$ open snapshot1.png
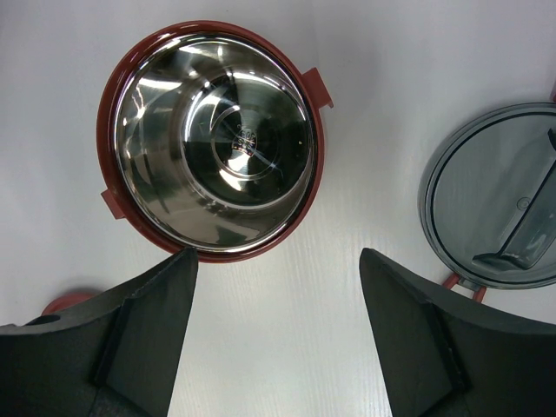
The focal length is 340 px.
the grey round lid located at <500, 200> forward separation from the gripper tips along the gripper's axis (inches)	4
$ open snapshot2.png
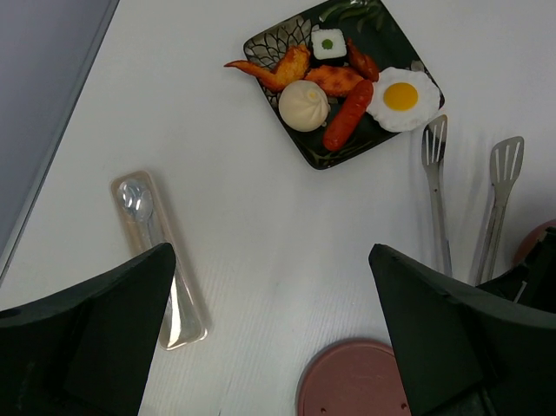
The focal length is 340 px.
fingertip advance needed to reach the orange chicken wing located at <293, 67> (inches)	12
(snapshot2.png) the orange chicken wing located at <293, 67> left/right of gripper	right
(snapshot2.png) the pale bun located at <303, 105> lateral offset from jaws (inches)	right by 1
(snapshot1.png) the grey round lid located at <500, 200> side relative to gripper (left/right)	right
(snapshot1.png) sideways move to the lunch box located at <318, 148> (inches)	right by 1
